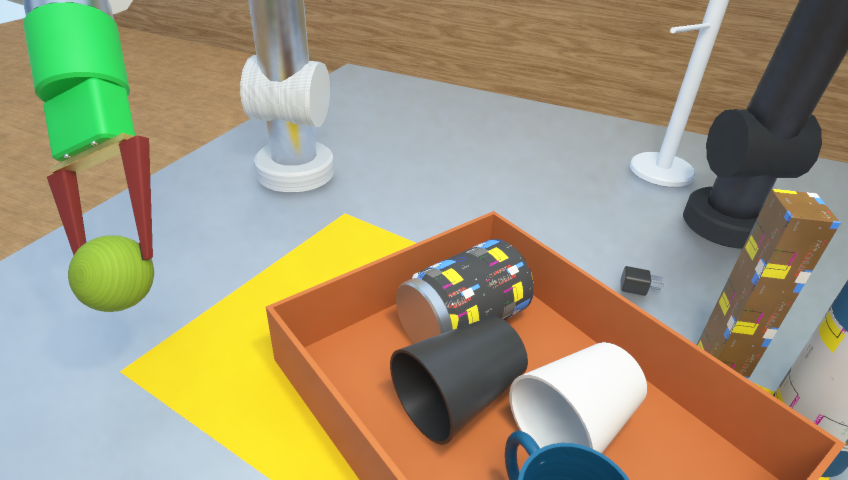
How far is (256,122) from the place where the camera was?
103.1cm

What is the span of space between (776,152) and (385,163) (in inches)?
21.91

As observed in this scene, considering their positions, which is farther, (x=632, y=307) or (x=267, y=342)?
(x=267, y=342)

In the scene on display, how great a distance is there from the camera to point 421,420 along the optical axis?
514 mm

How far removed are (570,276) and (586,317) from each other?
0.049 meters

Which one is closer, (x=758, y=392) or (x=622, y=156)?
(x=758, y=392)

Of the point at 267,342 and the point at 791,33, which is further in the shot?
the point at 791,33

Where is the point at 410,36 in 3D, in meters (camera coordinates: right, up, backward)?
(-0.079, 1.198, -3.266)

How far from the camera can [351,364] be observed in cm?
56.9

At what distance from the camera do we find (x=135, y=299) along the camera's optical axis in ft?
1.549

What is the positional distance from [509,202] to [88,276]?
22.43 inches

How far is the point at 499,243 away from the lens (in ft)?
1.984

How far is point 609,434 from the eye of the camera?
1.471ft

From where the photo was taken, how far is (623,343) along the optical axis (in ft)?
1.898

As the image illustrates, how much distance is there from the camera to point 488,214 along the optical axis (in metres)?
0.676

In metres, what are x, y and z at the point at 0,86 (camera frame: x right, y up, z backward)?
(-2.412, 0.874, -3.160)

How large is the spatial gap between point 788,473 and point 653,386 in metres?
0.129

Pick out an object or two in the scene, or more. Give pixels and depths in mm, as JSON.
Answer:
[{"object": "charger", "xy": [639, 281], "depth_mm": 669}, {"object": "box", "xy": [768, 277], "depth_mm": 476}]
